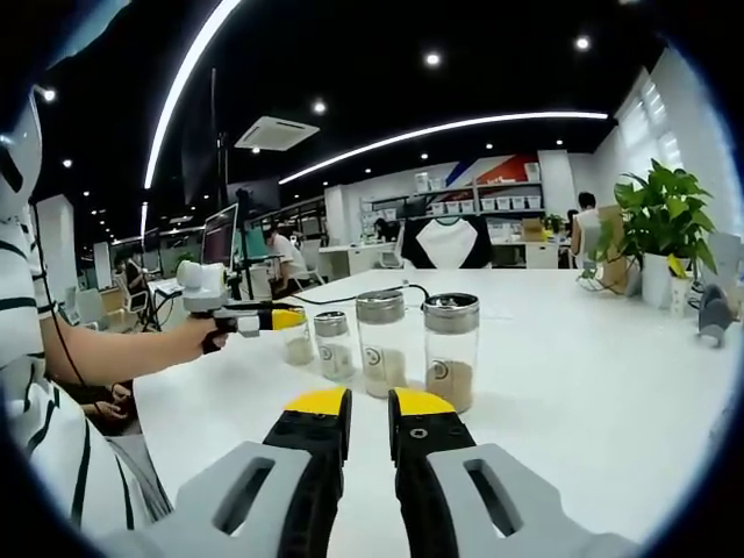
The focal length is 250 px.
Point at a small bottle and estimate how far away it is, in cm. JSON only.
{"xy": [331, 326], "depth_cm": 30.7}
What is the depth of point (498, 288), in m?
0.670
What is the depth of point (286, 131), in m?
2.767
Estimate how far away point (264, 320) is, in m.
0.317
